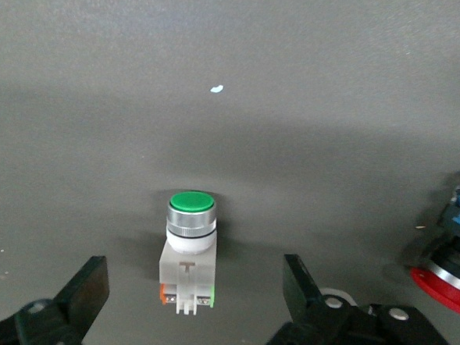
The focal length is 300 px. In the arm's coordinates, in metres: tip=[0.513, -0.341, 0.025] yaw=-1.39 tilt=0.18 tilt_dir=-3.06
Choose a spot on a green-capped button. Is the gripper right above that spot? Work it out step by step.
Green-capped button: at (190, 243)
Spot straight below the gripper: (196, 275)
Error right in the image ≈ -0.003 m
Error up in the image ≈ 0.018 m
Image right, in the arm's axes = (cos(yaw), sin(yaw)) = (cos(-1.39), sin(-1.39)) = (0.180, -0.984)
Image up, in the arm's axes = (-sin(yaw), cos(yaw)) = (0.984, 0.180)
Move = error right · image right + error up · image up = -0.003 · (0.180, -0.984) + 0.018 · (0.984, 0.180) = (0.017, 0.006) m
New position = tip + move = (0.513, -0.341) + (0.017, 0.006) = (0.530, -0.335) m
Length of the move = √(0.017² + 0.006²) = 0.018 m
Lined up (within 0.02 m)? 0.018 < 0.02, so yes
